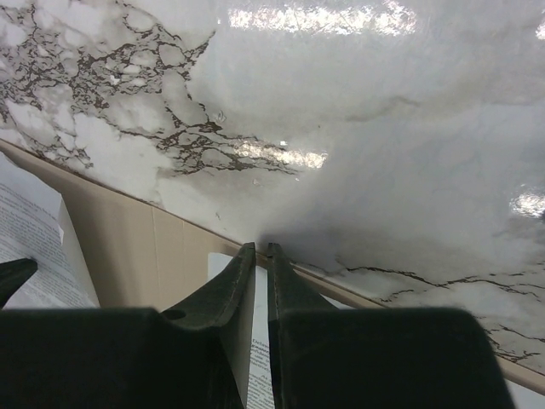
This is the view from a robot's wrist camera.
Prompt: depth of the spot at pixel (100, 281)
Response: 24.2 cm, roughly.

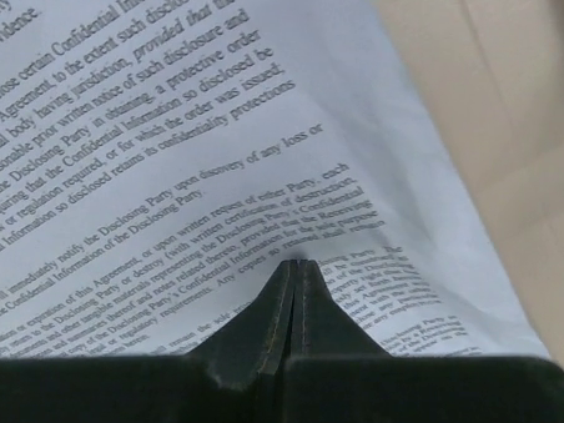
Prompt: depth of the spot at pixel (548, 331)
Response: 19.0 cm, roughly.

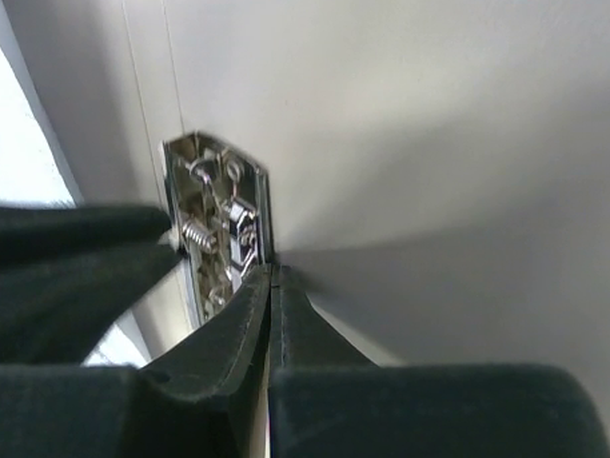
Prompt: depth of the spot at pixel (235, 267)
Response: 15.7 cm, roughly.

